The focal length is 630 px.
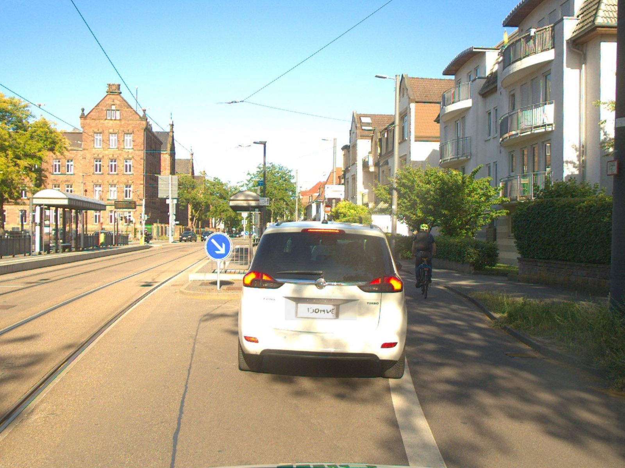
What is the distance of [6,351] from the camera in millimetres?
7968

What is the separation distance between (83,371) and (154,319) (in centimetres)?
396

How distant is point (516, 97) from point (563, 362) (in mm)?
23838

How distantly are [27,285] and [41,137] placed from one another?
43.4 metres

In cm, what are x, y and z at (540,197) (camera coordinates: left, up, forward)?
(-710, 109, 1984)

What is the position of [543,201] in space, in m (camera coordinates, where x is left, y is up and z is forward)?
(-6.51, 0.89, 17.97)

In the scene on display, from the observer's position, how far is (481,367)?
7.59m

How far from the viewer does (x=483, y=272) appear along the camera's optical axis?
23.5m

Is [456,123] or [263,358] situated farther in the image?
[456,123]

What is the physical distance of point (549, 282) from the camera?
17.7m

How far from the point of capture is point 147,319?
35.4 feet

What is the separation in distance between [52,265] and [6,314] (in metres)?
15.8

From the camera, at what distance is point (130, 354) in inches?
308

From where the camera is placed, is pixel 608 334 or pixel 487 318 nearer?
pixel 608 334

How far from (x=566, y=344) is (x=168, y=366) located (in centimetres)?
533

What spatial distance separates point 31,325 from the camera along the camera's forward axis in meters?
10.2

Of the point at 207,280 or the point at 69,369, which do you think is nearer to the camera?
the point at 69,369

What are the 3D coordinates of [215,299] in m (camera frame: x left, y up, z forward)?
(2.20, -1.41, 14.21)

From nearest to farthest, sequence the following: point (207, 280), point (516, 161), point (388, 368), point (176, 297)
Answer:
point (388, 368) → point (176, 297) → point (207, 280) → point (516, 161)

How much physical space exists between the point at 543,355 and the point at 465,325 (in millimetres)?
2519

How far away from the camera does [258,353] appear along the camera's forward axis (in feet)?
20.8

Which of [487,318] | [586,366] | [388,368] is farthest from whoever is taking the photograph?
[487,318]

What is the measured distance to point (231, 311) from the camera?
12019 millimetres
